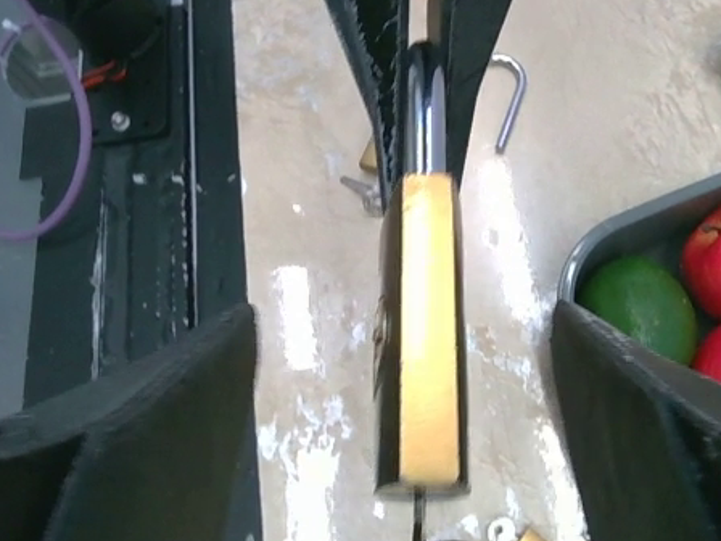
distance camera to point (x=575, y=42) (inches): 19
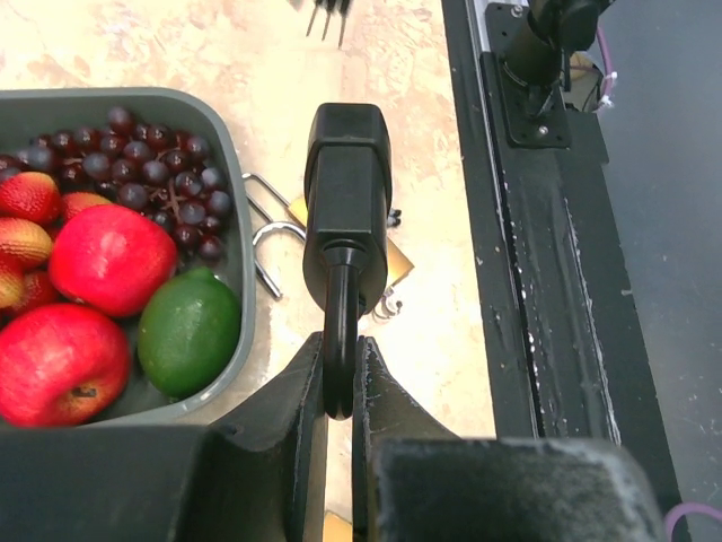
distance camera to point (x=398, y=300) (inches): 15
